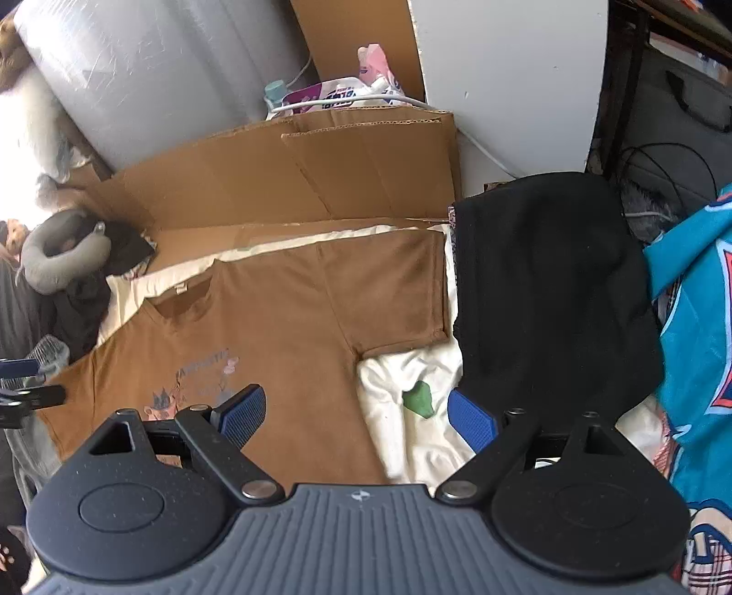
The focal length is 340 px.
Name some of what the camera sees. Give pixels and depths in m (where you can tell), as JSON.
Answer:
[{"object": "white sheet", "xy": [412, 412], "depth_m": 0.392}, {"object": "black garment", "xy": [549, 293], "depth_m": 0.322}, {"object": "teal printed cloth", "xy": [700, 330]}]

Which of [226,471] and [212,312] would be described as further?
[212,312]

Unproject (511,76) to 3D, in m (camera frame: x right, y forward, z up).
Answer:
(0.174, 0.306, 0.280)

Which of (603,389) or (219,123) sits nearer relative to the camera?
(603,389)

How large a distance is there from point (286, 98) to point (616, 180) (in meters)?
0.621

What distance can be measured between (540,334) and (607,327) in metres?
0.090

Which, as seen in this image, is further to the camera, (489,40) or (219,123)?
(219,123)

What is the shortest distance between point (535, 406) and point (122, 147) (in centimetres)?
88.7

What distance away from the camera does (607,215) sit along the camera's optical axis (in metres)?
0.348

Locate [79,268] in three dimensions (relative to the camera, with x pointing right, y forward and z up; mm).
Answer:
(-661, 581, 102)

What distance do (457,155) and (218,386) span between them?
1.556 ft

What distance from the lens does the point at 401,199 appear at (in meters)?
0.501

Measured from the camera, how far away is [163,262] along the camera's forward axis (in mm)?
709

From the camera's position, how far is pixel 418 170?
0.438 metres

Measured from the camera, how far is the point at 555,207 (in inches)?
13.98

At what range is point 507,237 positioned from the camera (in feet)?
1.140

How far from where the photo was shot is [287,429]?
415 mm

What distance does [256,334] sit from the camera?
0.498 m
